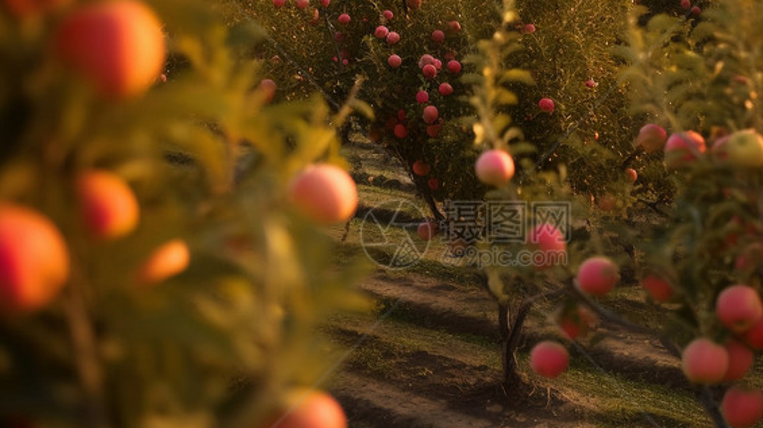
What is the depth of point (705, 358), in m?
1.845
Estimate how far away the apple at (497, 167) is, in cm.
208.5
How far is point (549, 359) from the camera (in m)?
2.477
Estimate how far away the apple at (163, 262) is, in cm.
78.3
